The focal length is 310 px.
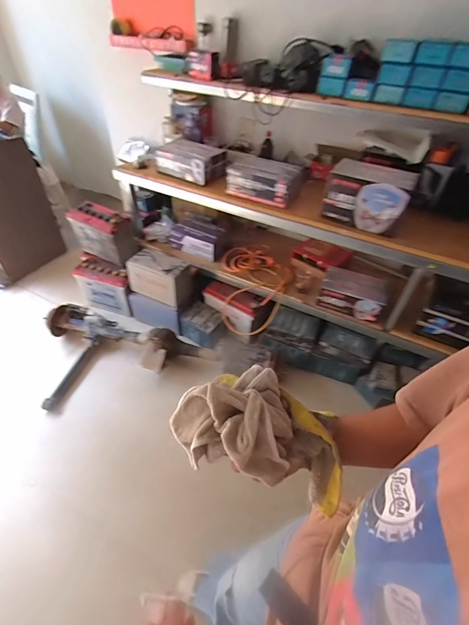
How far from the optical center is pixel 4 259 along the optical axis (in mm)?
2061

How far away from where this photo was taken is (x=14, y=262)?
2.10m

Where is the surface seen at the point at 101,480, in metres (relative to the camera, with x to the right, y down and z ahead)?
(-0.580, 0.734, 1.370)

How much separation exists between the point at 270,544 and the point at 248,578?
3.19 inches

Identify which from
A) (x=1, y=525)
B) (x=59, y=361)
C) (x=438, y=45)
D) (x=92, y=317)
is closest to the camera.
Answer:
(x=438, y=45)

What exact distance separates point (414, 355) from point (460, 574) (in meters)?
1.51

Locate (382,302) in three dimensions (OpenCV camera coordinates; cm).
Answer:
(70.9, -5.0, 150.3)

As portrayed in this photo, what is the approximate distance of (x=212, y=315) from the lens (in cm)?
198.0

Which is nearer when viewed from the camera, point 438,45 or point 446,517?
point 446,517

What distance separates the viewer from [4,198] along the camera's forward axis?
1939 mm

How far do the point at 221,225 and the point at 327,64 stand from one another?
102.9 cm

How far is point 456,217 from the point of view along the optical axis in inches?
54.39

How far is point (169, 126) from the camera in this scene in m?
1.75

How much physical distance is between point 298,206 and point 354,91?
48.2 cm

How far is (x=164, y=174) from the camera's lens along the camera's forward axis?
5.505ft

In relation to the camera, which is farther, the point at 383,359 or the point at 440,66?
the point at 383,359

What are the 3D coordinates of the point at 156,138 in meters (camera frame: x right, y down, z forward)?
(-0.553, -1.234, 2.235)

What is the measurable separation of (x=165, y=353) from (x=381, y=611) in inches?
62.43

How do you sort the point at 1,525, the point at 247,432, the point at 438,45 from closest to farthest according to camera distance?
the point at 247,432 → the point at 438,45 → the point at 1,525

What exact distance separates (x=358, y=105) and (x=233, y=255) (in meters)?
0.97

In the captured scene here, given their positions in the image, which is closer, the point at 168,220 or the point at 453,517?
the point at 453,517

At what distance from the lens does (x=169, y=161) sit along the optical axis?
63.41 inches

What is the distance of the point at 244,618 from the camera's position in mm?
673
